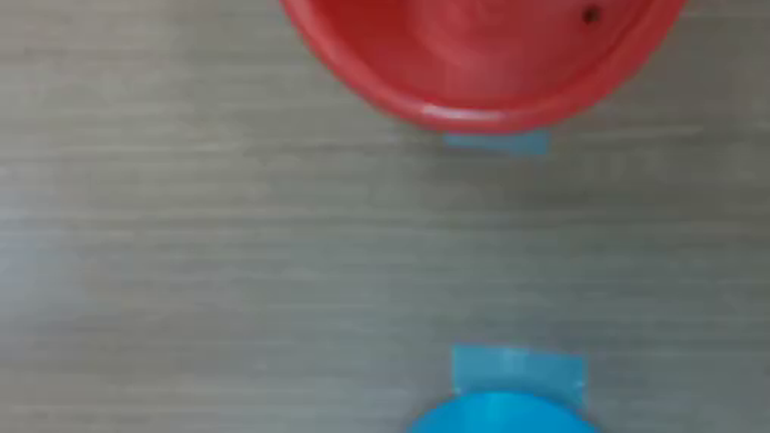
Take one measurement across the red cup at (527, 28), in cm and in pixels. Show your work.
True span ≈ 8.2 cm
Endpoints: (299, 28), (669, 28)
Span in the image = 669 - 299 = 370 px
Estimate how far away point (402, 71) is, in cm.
22.4
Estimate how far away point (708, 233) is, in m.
0.279
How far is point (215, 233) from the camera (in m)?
0.306
